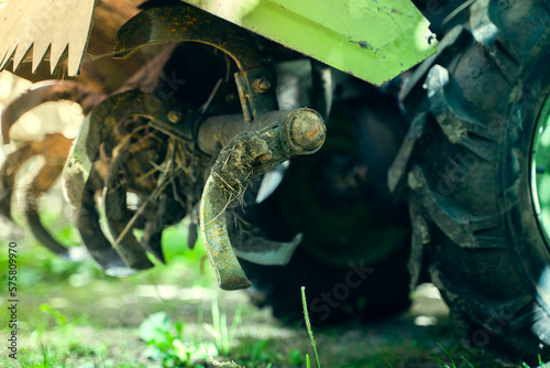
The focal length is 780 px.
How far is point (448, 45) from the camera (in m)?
0.88
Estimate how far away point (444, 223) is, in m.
0.87
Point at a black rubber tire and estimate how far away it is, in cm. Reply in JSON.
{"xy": [353, 263], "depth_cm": 120.6}
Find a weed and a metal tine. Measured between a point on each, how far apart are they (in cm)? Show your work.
Weed: at (222, 327), depth ≈ 109.6 cm
Metal tine: at (121, 208), depth ≈ 99.8 cm
Gap across the image ≈ 20.9 cm
Depth gap = 109.6 − 99.8 = 9.8 cm
Straight-line distance = √(gap across the image² + depth gap²) = √(20.9² + 9.8²) = 23.1 cm
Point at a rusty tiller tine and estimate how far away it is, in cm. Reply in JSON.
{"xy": [240, 177], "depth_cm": 79.7}
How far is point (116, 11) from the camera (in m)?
0.87
